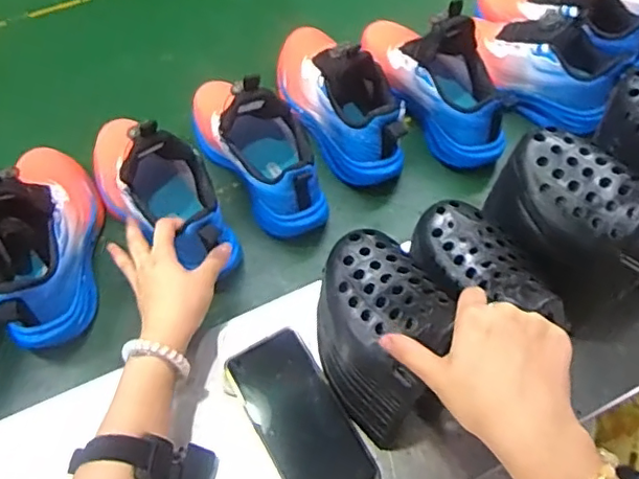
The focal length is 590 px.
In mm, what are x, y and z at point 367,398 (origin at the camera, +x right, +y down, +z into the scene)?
(40, 132, 485)

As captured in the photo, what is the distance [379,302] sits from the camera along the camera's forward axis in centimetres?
46.5

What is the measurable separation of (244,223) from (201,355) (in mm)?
176

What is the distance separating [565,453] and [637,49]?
59.4cm

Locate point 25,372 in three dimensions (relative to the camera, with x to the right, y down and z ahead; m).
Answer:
(-0.298, 0.136, 0.607)

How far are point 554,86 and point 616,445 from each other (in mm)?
454

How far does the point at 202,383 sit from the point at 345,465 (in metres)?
0.16

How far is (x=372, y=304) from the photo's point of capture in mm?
466

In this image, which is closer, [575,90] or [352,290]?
[352,290]

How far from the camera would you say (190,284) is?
527mm

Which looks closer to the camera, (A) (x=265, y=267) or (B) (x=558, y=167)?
(B) (x=558, y=167)

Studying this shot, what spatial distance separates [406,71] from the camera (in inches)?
28.06

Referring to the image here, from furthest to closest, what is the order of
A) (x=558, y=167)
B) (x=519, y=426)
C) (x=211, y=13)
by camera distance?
(x=211, y=13), (x=558, y=167), (x=519, y=426)

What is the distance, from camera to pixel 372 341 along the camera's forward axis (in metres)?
0.46

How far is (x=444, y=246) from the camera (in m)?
0.50

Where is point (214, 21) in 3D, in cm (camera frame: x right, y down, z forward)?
(-15.6, -32.6, 89.4)

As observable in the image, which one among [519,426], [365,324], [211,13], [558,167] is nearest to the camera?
[519,426]

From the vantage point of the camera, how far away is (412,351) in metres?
0.41

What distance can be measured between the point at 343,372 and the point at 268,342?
82 mm

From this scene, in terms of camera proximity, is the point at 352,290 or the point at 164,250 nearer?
the point at 352,290

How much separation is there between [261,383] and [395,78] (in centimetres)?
40.0

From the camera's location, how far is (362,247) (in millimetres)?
495

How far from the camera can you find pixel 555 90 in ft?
2.29
